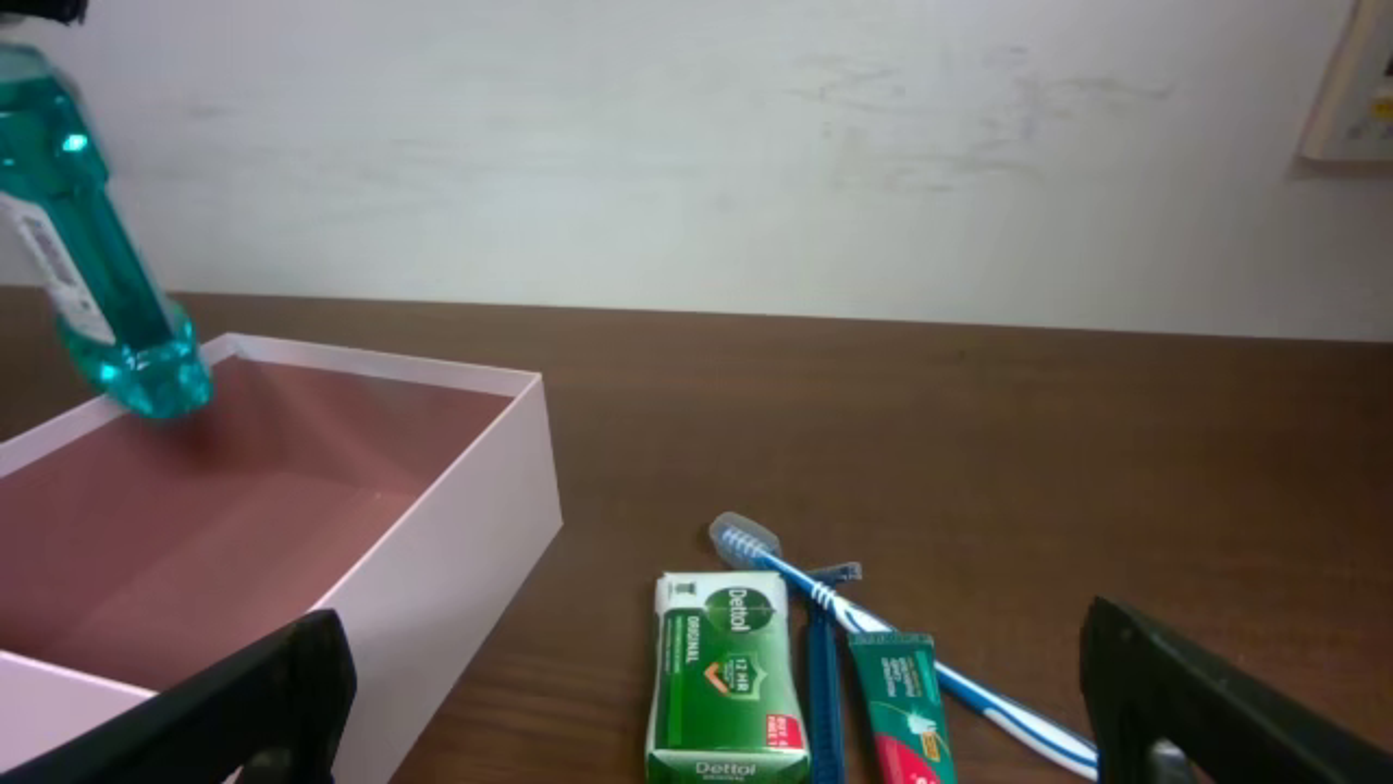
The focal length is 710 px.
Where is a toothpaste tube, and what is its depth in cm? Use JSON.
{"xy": [893, 654], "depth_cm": 28.1}
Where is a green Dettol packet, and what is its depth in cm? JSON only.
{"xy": [728, 737], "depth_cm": 23.7}
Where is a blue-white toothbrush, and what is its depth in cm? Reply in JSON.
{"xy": [747, 545], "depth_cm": 33.3}
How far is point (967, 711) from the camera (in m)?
0.28
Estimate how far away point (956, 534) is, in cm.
37.1
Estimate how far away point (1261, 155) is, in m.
0.52
